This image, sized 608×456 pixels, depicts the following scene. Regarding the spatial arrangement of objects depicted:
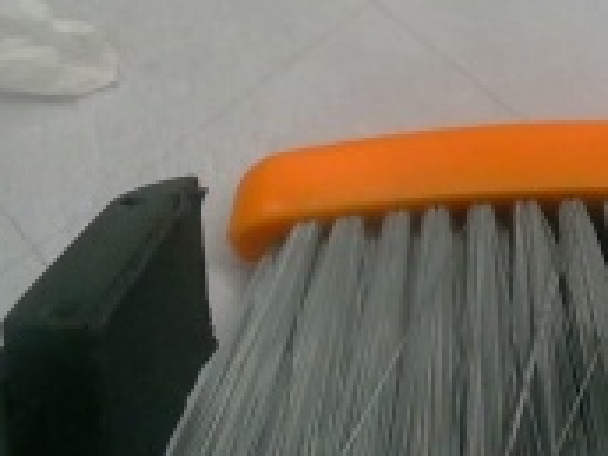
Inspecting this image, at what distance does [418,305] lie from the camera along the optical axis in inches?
5.08

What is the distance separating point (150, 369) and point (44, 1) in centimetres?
12.9

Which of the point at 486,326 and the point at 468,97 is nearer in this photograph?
the point at 486,326

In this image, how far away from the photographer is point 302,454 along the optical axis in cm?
12.3

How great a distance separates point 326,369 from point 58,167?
7.2 centimetres

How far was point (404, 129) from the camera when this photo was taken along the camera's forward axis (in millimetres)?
161

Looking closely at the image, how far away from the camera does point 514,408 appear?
0.12 meters

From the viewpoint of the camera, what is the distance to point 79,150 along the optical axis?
0.16m

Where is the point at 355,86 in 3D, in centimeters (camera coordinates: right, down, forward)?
(1.1, -3.1, 16.6)

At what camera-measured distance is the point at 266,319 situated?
0.13m

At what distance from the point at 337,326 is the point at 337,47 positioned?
70mm

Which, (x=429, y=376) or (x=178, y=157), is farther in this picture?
(x=178, y=157)

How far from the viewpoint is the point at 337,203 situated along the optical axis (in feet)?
0.45

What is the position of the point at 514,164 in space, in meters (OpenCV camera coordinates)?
(0.038, -0.011, 0.134)

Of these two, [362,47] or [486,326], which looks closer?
[486,326]

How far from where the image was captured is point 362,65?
0.551 ft

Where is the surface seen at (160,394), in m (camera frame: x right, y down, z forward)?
(-0.015, 0.017, 0.084)

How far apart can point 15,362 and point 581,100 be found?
13.0 cm

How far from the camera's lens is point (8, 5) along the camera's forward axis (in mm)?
179
